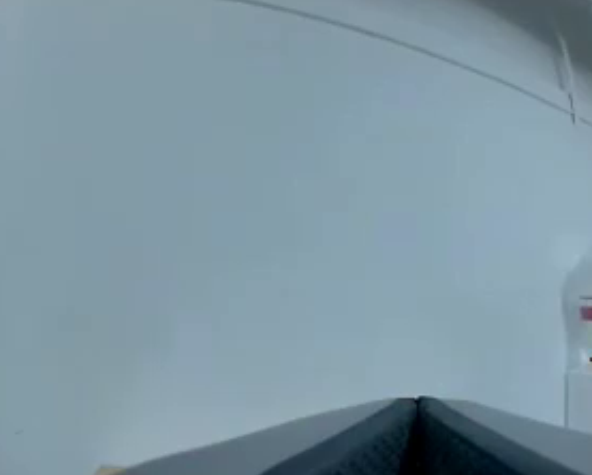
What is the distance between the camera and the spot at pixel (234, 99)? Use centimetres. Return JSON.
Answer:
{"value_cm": 104.0}
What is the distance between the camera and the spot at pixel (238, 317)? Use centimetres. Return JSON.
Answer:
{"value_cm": 91.3}
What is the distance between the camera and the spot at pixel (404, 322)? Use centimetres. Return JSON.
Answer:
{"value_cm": 97.0}
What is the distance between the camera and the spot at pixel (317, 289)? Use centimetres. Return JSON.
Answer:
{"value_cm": 95.5}
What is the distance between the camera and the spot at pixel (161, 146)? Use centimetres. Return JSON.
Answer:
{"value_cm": 97.8}
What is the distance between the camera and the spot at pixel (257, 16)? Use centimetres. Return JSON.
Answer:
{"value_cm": 112.0}
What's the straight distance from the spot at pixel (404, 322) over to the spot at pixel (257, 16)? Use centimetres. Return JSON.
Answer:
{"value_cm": 120.0}
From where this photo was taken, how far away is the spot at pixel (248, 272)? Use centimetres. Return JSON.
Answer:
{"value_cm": 94.1}
